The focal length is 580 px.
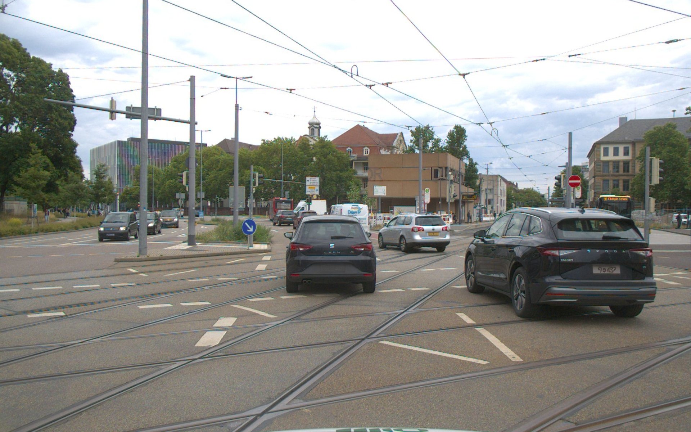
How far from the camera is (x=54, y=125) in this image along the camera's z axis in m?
58.8

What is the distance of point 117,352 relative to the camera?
20.6 ft

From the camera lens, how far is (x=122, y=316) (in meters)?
8.37

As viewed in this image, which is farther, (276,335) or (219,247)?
(219,247)

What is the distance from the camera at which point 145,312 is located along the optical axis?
8.74 metres

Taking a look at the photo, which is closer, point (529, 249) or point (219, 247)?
point (529, 249)

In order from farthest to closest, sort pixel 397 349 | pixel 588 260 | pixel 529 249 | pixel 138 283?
pixel 138 283 → pixel 529 249 → pixel 588 260 → pixel 397 349

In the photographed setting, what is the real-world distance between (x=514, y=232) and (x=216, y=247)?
17.4 metres

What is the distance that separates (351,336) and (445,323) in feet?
4.89

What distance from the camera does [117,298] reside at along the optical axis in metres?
10.3

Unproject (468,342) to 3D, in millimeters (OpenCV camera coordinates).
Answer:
(1382, 1464, 6858)

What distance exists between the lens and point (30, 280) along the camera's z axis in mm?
12886

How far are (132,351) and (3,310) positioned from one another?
4.01 metres

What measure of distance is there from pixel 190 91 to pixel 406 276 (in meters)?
16.3

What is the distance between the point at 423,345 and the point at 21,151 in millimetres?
63700

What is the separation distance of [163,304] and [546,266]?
5.94 metres

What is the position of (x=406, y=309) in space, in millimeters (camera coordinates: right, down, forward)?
(895, 1478, 9314)

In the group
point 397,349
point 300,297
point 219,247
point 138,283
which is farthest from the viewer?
point 219,247

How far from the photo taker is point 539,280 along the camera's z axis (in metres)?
8.25

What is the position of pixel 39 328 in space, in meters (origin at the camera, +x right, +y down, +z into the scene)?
(-4.12, 1.46, 7.68)

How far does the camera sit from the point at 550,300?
26.1 feet

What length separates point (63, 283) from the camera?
12319 millimetres

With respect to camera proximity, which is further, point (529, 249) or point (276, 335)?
point (529, 249)
